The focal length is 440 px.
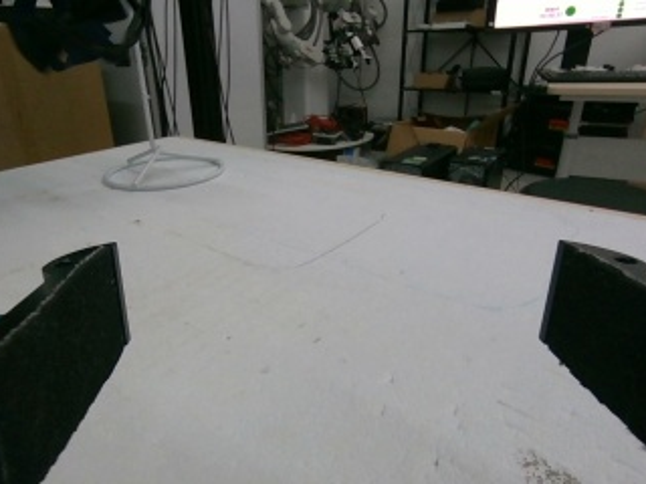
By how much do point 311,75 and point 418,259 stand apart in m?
3.132

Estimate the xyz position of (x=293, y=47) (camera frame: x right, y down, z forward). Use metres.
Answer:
(-0.193, -1.262, 2.825)

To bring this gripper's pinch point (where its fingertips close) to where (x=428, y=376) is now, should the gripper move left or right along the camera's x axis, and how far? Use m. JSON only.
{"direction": "right", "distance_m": 0.047}

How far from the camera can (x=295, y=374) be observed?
0.198 meters

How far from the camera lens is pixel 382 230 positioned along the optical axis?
0.347 m

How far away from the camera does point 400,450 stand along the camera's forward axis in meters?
0.163

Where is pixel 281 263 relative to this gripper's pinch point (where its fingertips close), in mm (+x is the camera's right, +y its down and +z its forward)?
(-28, 8, 184)

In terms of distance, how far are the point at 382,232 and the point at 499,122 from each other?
2648mm

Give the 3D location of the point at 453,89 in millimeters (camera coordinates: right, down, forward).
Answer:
(870, -1028, 3025)

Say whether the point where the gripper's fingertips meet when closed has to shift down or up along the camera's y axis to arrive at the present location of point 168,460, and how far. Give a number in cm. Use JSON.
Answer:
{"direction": "down", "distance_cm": 7.3}

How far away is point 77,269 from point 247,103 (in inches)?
101.15

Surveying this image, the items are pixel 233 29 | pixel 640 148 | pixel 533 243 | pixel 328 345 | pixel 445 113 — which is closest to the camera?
pixel 328 345

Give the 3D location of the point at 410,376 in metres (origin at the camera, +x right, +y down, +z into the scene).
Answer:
(0.039, 0.060, 0.198)

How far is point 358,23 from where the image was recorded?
311.8cm

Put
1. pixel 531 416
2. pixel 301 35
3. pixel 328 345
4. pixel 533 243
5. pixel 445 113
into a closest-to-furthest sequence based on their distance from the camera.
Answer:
pixel 531 416 < pixel 328 345 < pixel 533 243 < pixel 301 35 < pixel 445 113

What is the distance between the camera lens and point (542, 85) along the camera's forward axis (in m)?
2.521

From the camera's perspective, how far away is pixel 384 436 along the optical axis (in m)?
0.168

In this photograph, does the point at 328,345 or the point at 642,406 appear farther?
the point at 328,345

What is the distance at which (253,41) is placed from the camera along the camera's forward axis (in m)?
2.388

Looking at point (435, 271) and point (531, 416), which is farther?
point (435, 271)

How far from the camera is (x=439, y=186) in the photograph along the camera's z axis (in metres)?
0.448

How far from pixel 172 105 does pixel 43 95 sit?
623mm

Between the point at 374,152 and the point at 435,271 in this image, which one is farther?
the point at 374,152

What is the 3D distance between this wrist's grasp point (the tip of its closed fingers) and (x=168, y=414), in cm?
10.9

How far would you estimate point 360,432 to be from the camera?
6.67 inches

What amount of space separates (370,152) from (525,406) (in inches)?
125.62

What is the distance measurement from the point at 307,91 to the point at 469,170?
180.4 centimetres
